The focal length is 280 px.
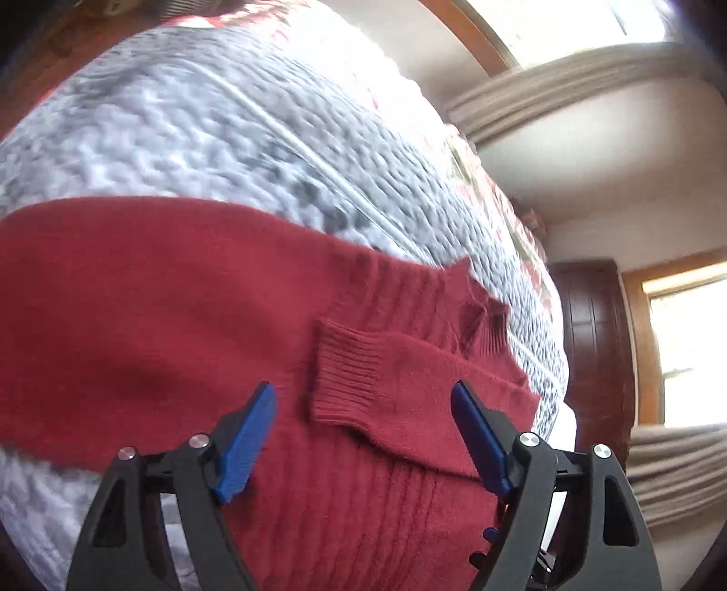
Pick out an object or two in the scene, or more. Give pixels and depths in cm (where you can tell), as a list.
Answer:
- window (690, 345)
- dark wooden door (595, 345): 112.6 cm

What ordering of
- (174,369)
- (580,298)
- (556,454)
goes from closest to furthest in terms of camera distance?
(556,454), (174,369), (580,298)

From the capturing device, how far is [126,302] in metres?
0.109

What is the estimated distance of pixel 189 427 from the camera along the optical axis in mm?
118

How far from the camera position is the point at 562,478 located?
56mm

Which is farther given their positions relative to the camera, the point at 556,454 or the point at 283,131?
the point at 283,131

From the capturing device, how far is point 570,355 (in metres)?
1.192

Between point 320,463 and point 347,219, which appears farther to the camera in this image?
point 347,219

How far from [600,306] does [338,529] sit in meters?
1.765

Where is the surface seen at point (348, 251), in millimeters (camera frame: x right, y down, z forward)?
(-13, -50, 234)

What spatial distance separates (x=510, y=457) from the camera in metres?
0.065

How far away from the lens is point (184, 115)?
0.144 m

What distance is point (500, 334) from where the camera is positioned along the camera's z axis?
0.360 meters

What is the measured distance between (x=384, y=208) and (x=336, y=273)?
3.98 inches

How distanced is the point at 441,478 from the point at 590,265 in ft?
5.920

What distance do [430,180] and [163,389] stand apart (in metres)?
0.350

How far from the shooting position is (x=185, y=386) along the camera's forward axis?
0.403 feet

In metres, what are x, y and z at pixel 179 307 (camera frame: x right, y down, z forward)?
(-0.102, -0.001, 0.130)
